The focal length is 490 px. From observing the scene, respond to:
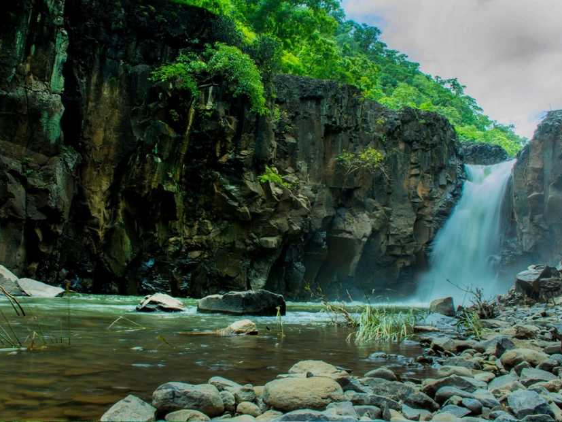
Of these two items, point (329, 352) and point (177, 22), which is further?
point (177, 22)

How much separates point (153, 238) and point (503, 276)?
1812 centimetres

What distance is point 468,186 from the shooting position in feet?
93.9

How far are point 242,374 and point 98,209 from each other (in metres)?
15.3

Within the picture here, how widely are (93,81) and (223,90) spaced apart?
4.96 metres

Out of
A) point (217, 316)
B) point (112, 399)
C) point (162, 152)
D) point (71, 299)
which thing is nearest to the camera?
point (112, 399)

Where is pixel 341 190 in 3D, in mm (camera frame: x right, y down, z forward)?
(3002, -995, 24361)

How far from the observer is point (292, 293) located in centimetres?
2320

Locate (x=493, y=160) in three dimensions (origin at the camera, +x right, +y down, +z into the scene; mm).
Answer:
(13702, -3272, 31728)

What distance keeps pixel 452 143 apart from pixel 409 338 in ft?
72.0

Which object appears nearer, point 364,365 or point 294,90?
point 364,365

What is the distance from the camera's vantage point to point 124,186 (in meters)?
18.9

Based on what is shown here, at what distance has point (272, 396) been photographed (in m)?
3.52

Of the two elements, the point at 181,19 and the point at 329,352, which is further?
the point at 181,19

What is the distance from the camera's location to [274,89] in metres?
22.1

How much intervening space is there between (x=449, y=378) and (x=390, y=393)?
2.10ft

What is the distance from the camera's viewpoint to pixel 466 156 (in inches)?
1253

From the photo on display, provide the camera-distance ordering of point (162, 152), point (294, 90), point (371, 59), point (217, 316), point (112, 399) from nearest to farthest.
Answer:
1. point (112, 399)
2. point (217, 316)
3. point (162, 152)
4. point (294, 90)
5. point (371, 59)

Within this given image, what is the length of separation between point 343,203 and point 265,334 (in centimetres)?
1718

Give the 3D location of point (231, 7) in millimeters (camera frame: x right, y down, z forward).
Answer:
(-2474, -10153, 24483)

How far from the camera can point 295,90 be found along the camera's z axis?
77.2ft

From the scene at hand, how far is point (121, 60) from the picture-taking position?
19058mm

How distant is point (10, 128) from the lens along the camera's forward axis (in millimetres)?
15916
